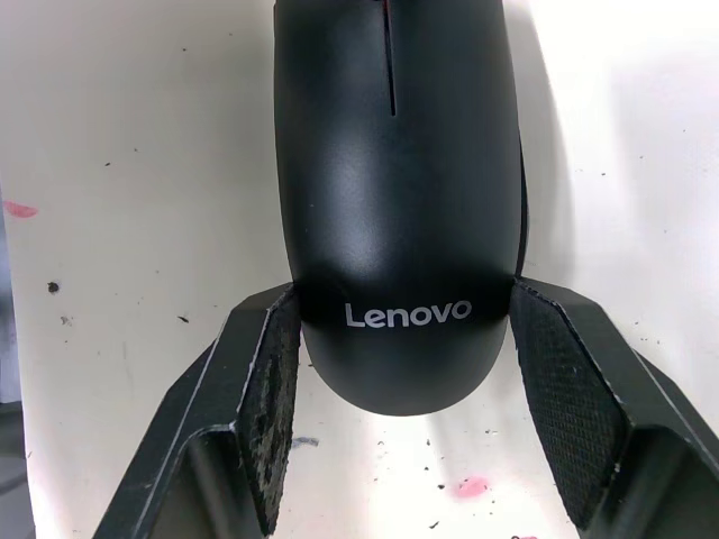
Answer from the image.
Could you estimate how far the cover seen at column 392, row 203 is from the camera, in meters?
Roughly 0.086 meters.

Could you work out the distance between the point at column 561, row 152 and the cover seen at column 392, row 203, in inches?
Straight line: 2.5 inches.

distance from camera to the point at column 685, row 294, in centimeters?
Close to 11.8 centimeters.

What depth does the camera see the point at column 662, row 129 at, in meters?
I'd estimate 0.120 meters.

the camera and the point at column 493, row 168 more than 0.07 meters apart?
yep

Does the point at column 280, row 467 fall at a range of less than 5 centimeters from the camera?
nope

